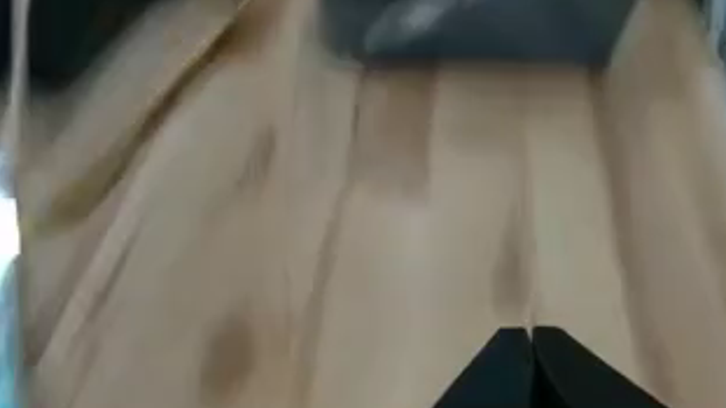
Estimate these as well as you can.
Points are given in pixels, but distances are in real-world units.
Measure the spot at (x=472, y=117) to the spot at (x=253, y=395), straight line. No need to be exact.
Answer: It's about 21 centimeters.
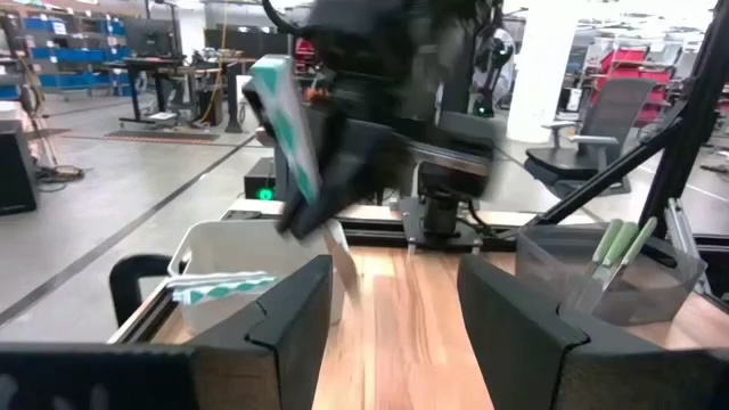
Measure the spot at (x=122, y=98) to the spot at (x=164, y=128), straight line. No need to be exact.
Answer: It's about 111 centimeters.
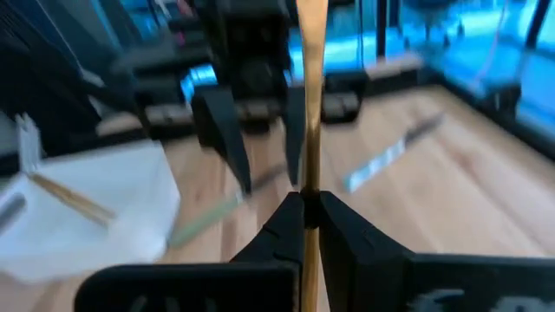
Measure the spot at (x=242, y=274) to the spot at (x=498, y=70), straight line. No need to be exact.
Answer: It's about 306 centimeters.
